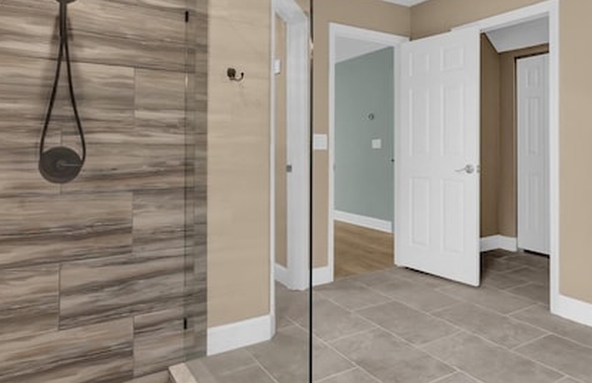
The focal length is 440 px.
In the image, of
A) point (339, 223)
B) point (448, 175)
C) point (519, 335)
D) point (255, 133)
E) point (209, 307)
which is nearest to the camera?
point (255, 133)

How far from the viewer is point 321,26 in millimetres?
3588

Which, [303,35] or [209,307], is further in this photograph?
[209,307]

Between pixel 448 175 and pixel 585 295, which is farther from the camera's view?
pixel 448 175

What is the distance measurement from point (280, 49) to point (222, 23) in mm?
502

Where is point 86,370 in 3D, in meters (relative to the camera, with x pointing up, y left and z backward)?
(-0.77, 0.91, -1.99)

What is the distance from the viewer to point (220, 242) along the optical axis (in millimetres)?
1837

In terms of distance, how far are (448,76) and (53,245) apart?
3078 mm

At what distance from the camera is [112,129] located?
196 cm

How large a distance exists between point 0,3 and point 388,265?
3528 millimetres

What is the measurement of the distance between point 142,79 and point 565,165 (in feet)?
8.86

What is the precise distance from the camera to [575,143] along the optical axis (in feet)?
9.20

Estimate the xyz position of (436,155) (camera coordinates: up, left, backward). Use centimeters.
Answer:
(32, -122, -371)

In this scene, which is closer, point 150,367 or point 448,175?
point 150,367

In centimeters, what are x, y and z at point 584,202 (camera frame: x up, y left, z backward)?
(-7, -189, -278)

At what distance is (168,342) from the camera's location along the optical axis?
216cm

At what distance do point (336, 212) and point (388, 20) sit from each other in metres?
3.43

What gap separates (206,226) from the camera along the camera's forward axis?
1934 mm

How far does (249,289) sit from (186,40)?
46.7 inches

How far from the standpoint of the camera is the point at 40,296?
6.16 feet

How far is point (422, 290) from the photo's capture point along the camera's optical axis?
3413 millimetres

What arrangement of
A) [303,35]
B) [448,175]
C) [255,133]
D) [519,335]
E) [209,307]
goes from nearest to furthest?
[303,35], [255,133], [209,307], [519,335], [448,175]

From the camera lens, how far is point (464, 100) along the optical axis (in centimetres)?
345
